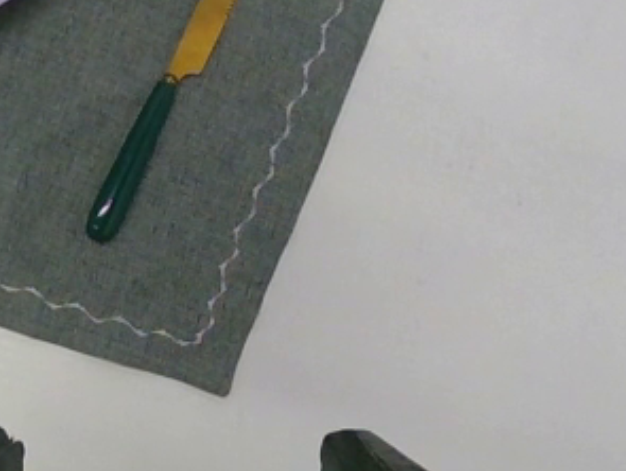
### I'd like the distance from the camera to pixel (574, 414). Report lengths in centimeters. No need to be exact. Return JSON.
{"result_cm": 47}

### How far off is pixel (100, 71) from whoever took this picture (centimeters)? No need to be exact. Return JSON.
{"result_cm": 40}

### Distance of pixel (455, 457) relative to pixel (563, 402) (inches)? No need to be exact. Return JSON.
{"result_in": 3}

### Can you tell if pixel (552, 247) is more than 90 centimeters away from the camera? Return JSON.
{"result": false}

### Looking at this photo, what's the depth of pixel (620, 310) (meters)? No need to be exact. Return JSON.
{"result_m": 0.49}

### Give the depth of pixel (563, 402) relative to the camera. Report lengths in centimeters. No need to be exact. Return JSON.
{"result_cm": 47}

